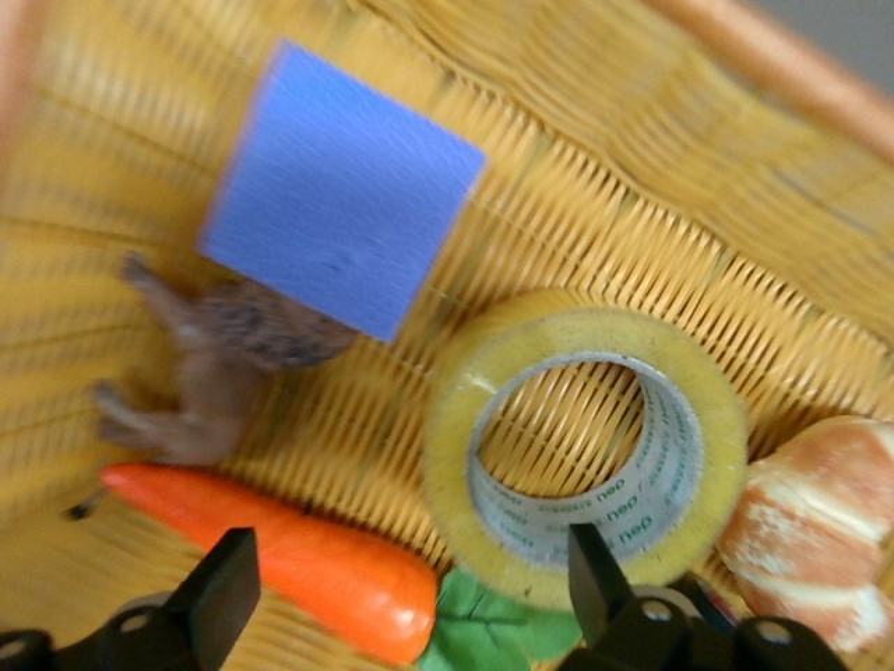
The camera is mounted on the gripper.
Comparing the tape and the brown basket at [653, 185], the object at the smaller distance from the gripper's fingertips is the tape.
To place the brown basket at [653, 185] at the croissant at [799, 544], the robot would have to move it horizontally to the right in the image.
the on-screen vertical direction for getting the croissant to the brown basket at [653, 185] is up
